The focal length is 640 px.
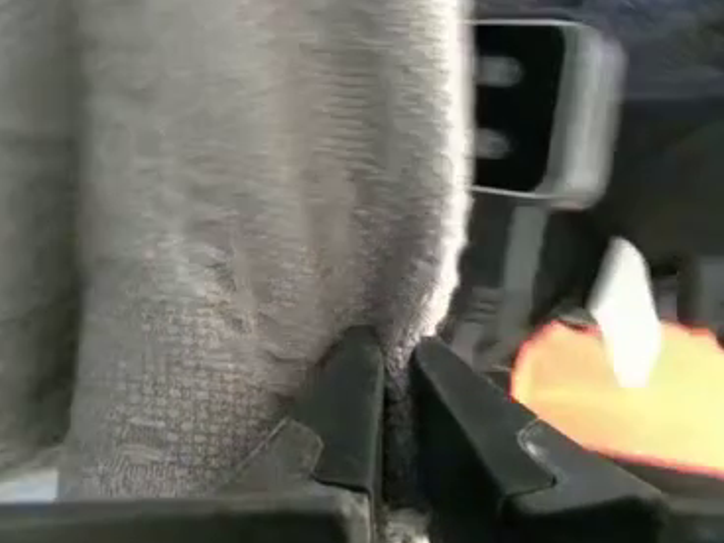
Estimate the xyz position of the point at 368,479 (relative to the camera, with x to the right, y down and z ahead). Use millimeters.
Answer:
(1, 20, 63)

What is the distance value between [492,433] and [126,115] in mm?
69

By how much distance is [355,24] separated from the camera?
0.333ft

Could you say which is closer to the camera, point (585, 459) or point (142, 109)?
point (585, 459)

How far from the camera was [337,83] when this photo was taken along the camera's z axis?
0.102 m

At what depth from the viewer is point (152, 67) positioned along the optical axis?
0.095m

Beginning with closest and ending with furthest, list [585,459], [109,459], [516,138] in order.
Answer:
[585,459]
[109,459]
[516,138]

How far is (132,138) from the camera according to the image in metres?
0.095

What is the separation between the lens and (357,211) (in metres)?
0.103

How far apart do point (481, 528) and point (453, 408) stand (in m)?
0.016

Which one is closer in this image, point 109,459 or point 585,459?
point 585,459

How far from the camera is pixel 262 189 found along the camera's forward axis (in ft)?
0.327

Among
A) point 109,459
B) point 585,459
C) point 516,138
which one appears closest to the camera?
point 585,459

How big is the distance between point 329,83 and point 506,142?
3.08 inches

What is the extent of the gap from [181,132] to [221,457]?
0.163 feet

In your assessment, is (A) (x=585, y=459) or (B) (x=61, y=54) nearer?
(A) (x=585, y=459)

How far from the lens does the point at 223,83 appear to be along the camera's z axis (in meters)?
0.098

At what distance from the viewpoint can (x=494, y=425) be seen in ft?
0.241

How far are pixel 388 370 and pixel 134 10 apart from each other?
6.6 centimetres

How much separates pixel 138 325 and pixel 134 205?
0.018 metres

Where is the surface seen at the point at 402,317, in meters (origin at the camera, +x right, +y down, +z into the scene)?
(0.006, 0.007, 0.102)

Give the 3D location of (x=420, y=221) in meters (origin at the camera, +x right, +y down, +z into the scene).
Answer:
(0.009, -0.008, 0.102)

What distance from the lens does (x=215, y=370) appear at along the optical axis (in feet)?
0.310
